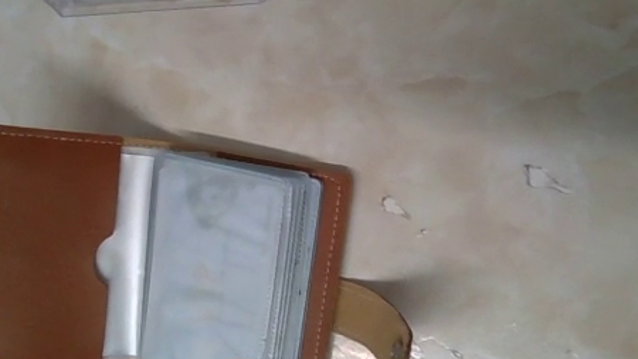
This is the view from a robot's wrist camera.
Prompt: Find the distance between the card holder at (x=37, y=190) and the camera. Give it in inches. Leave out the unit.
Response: 8.6

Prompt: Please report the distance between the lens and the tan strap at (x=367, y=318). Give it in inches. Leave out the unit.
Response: 8.3

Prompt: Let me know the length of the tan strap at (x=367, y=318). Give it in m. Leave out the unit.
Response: 0.032

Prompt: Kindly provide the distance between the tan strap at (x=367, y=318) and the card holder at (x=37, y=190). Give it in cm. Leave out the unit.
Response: 13.8

